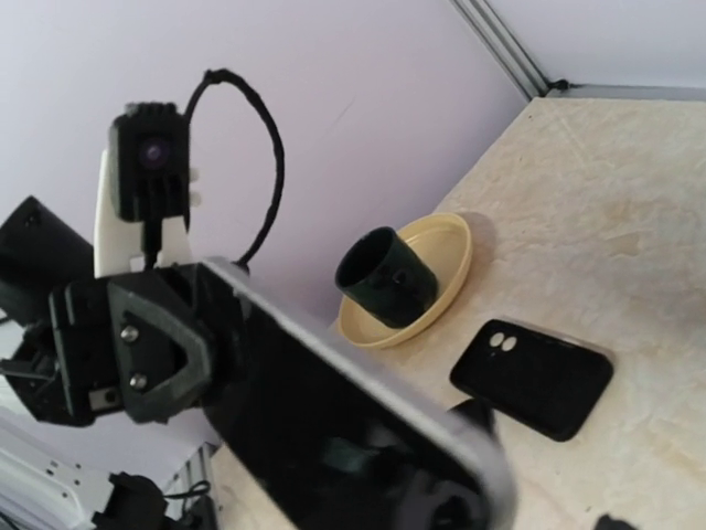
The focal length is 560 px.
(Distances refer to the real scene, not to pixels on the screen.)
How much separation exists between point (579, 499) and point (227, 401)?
27.8 centimetres

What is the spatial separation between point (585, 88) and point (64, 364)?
731 mm

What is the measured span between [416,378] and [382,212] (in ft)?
1.030

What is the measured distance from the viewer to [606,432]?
0.371 metres

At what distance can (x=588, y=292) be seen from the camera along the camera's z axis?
1.548ft

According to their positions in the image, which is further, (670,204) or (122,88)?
(122,88)

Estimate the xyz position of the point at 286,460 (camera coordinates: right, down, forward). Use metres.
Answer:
(-0.018, 0.058, 0.161)

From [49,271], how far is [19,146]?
45.0cm

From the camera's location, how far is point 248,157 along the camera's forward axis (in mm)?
734

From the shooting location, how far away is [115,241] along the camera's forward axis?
0.856 feet

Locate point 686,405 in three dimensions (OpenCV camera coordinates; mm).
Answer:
(227, 94, 337)

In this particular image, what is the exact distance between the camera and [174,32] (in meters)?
0.661

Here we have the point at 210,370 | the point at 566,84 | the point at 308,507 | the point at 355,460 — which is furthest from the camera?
the point at 566,84

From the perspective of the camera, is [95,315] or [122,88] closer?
[95,315]

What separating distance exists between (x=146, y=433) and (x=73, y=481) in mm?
279

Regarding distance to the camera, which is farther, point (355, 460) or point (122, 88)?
point (122, 88)

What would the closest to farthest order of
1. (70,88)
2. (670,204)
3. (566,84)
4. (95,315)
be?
1. (95,315)
2. (670,204)
3. (70,88)
4. (566,84)

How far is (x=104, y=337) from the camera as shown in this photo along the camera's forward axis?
0.243 metres

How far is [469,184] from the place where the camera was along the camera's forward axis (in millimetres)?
752

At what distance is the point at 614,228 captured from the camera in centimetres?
49.6

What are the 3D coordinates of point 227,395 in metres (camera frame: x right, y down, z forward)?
(-0.042, 0.046, 0.193)

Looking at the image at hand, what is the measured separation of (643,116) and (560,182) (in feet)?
0.392

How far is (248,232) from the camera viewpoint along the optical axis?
761mm
